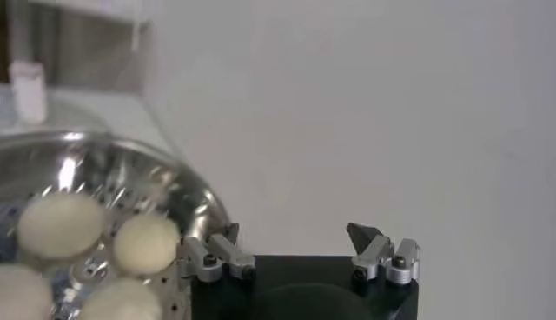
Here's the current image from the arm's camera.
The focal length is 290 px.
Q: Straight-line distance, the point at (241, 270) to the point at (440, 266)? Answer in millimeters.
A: 307 millimeters
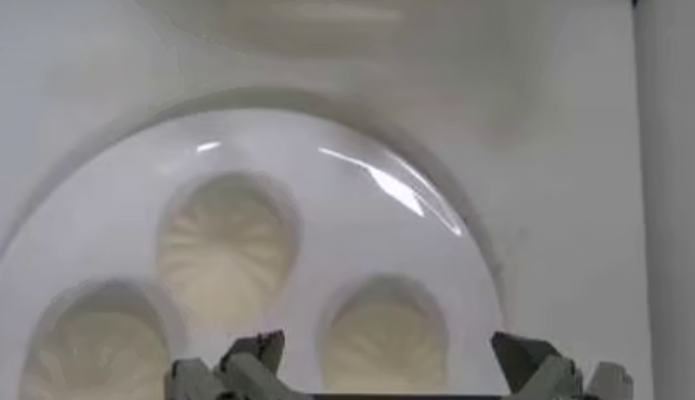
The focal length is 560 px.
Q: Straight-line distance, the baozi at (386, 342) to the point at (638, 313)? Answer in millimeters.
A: 193 millimeters
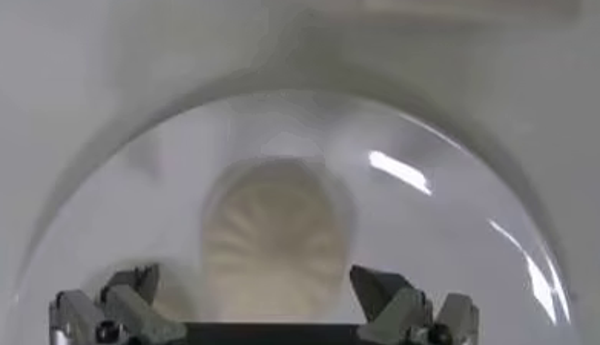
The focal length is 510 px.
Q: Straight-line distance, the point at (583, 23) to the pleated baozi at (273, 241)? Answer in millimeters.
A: 239 millimeters
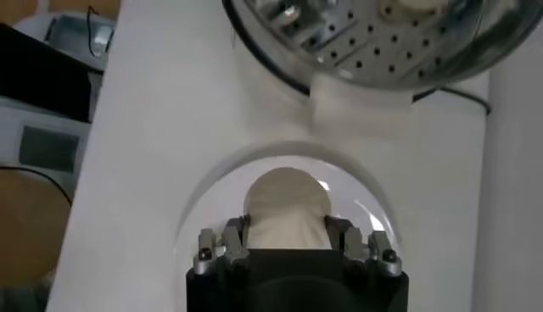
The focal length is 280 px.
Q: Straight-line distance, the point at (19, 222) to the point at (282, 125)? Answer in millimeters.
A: 1153 millimeters
